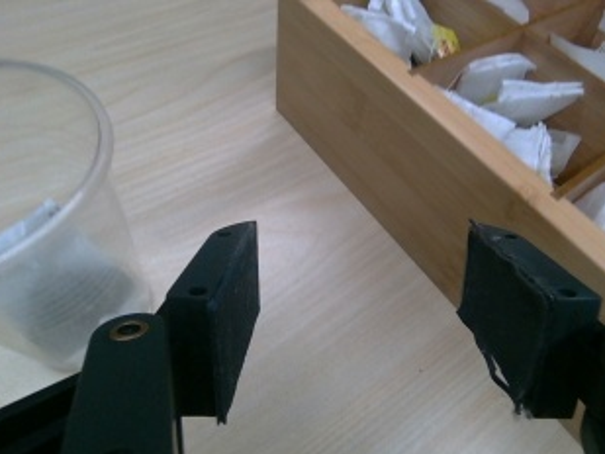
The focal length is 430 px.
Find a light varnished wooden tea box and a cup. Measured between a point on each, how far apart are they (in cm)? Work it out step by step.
Light varnished wooden tea box: at (431, 175), depth ≈ 16.7 cm
Cup: at (26, 265), depth ≈ 9.4 cm
Gap in the image plane ≈ 11.2 cm
Depth gap = 16.7 - 9.4 = 7.3 cm
Straight-line distance = sqrt(gap in the image plane^2 + depth gap^2) = sqrt(11.2^2 + 7.3^2) = 13.4 cm
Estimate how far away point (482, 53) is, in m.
0.182
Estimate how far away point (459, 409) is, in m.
0.171
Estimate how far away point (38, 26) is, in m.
0.276
